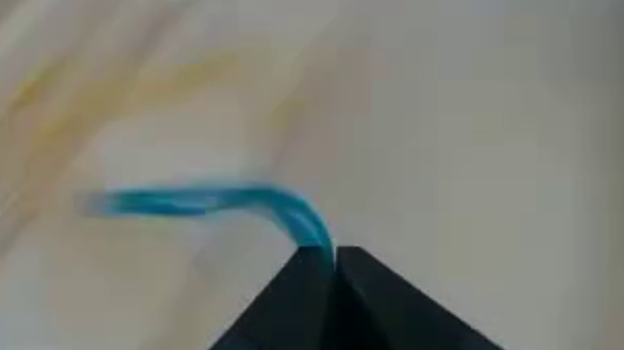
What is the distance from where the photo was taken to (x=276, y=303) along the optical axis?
0.084 metres

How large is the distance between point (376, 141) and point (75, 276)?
8.8 centimetres

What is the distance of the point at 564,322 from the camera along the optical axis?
0.568ft

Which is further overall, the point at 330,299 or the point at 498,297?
the point at 498,297

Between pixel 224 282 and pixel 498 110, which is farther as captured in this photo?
pixel 498 110

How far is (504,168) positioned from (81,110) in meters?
0.119

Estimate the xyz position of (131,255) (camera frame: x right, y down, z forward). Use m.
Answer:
(-0.045, 0.020, 0.165)

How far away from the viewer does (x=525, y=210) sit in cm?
18.7

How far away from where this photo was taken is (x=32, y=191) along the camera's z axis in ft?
0.555

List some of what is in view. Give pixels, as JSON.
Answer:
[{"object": "blue rubber band", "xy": [210, 203]}]

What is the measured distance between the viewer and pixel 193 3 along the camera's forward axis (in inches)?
8.12

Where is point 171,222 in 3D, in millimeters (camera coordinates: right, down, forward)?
(-36, 12, 171)

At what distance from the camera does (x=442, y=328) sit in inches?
3.08

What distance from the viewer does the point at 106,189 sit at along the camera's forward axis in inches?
6.79

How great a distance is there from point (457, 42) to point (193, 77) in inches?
3.27

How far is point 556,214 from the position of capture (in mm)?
188

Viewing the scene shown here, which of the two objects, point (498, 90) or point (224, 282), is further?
point (498, 90)

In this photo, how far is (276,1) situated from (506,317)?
0.116 metres
